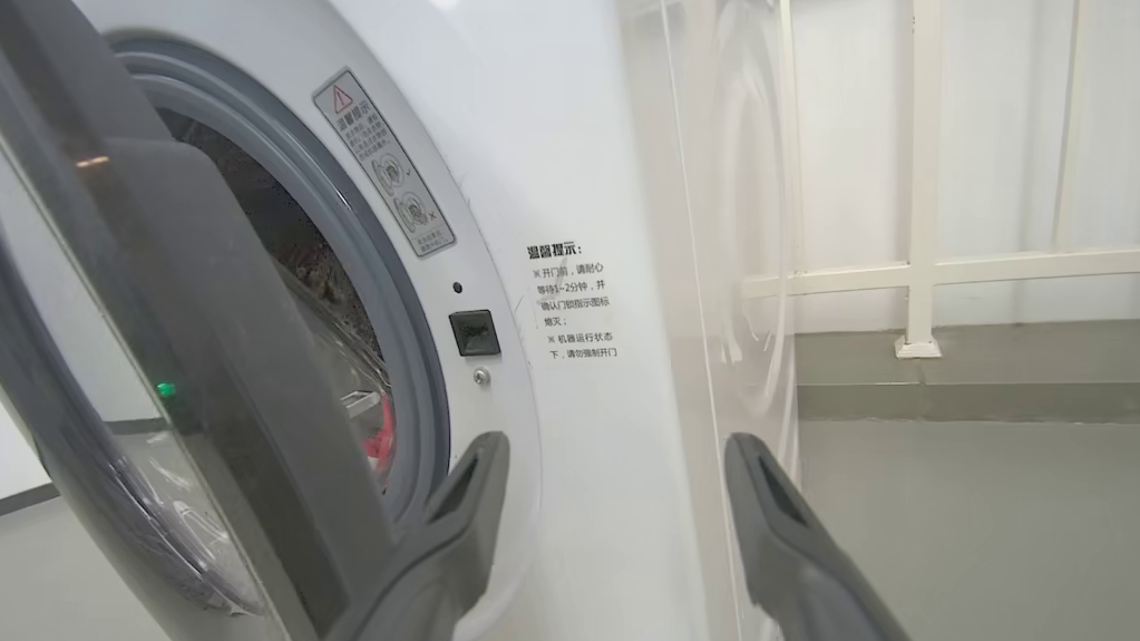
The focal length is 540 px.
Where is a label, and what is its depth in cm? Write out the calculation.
Pixel: (344, 102)
Edges: (329, 81), (441, 248)
Size in pixels = sqrt((441 - 329)^2 + (248 - 81)^2) = 201 px
Physical size ≈ 8.2 cm
Distance = focal length * physical size / size in pixels = 540 * 8.2 / 201 = 22.0 cm
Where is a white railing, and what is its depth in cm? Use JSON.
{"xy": [928, 272], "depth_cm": 86.9}
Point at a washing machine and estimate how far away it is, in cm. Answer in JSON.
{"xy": [483, 129], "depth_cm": 18.9}
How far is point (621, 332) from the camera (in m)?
0.202
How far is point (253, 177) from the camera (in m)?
0.279
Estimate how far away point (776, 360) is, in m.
0.454
